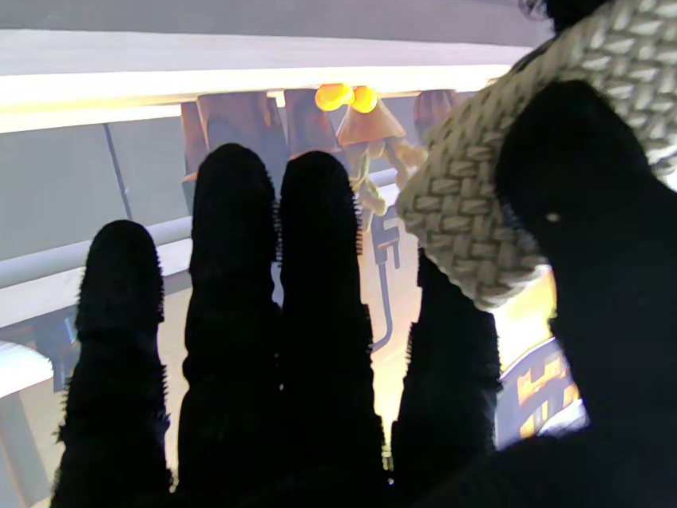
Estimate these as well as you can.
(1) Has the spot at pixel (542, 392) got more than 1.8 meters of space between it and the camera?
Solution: No
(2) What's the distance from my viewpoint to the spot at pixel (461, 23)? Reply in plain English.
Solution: 0.650 meters from the camera.
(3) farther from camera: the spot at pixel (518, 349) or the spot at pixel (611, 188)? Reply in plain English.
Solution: The spot at pixel (518, 349), by depth.
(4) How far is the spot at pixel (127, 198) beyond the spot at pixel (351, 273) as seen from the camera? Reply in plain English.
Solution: 0.244 meters more distance.
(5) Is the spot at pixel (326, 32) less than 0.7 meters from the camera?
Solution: Yes
